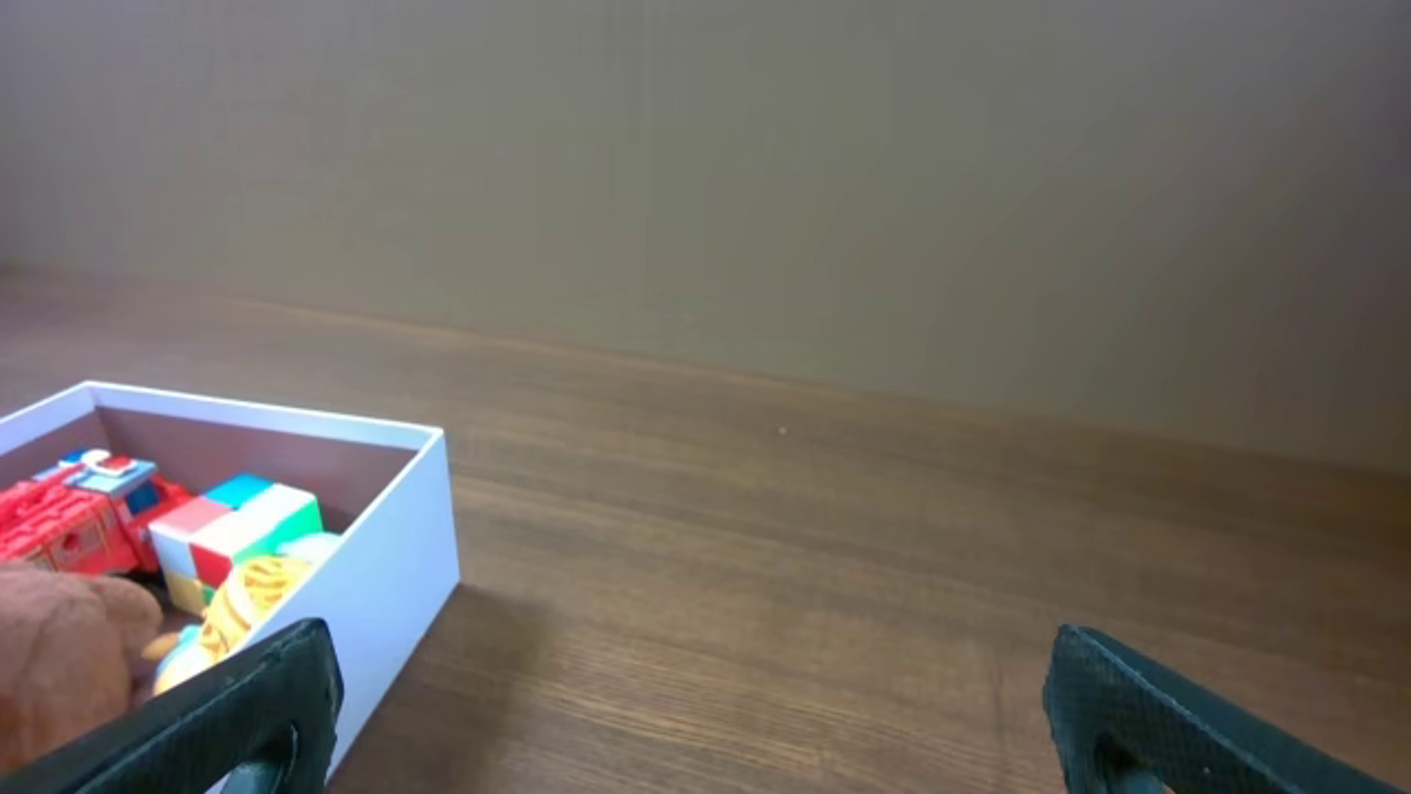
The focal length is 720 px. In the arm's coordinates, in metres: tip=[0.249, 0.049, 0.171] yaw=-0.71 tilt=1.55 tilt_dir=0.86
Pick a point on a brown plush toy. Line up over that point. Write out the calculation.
Brown plush toy: at (80, 620)
Going straight down, the gripper lands: below the image
Offset right in the image ≈ -0.199 m
Offset up in the image ≈ 0.109 m
Image right, in the arm's axes = (cos(yaw), sin(yaw)) = (cos(-0.71), sin(-0.71)) = (0.758, -0.652)
Image up, in the arm's axes = (-sin(yaw), cos(yaw)) = (0.652, 0.758)
Move = offset right × image right + offset up × image up = -0.199 × (0.758, -0.652) + 0.109 × (0.652, 0.758) = (-0.080, 0.212) m
Goal = tip + move = (0.249, 0.049) + (-0.080, 0.212) = (0.169, 0.261) m
Distance to move = √((-0.080)² + 0.212²) = 0.227 m
Lined up to begin with (within 0.02 m)? 0.227 ≥ 0.02, so no
